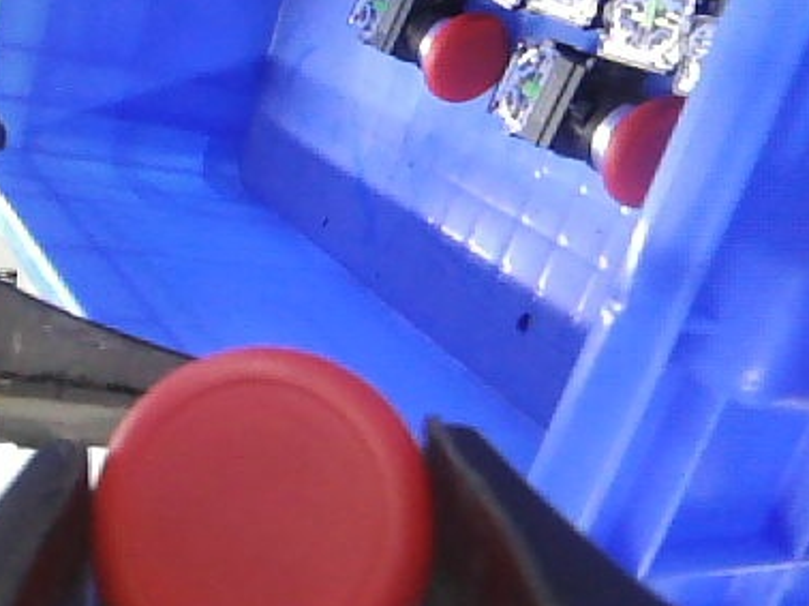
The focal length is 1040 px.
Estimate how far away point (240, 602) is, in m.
0.097
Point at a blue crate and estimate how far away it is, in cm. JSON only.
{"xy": [698, 362], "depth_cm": 17.4}
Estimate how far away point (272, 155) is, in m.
0.550
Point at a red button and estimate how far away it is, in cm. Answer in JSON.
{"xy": [266, 517], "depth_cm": 9.9}
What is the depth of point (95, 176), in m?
0.519
